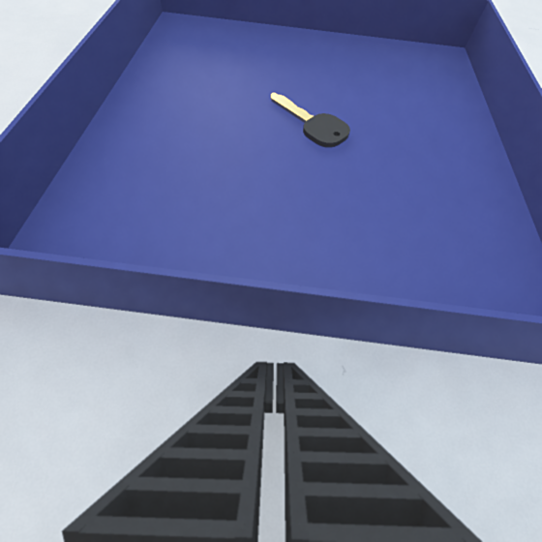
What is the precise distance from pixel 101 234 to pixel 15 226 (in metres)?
0.035

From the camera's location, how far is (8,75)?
0.685 ft

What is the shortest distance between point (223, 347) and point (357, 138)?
14.1 centimetres

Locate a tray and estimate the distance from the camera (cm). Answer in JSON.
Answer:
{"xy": [278, 203], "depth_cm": 16.1}

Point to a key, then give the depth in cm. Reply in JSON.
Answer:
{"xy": [316, 125], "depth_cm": 19.0}

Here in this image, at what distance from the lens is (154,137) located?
0.181 m

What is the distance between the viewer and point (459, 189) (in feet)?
0.570

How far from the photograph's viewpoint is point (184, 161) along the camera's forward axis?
17.3 centimetres

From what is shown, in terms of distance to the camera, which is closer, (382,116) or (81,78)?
(81,78)

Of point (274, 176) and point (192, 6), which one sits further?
point (192, 6)

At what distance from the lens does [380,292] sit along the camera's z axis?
0.454ft

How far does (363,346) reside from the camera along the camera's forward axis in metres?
0.129

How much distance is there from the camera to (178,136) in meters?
0.183

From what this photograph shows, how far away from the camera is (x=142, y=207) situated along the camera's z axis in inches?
6.10

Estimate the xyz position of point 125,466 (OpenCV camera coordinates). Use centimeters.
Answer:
(-4.5, 6.1, 10.4)

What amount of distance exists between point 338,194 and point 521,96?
0.122 meters

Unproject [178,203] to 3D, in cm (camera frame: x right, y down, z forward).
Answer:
(-4.4, -3.2, 15.7)

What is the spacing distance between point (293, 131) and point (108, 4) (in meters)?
0.210

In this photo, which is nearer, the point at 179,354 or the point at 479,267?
the point at 179,354
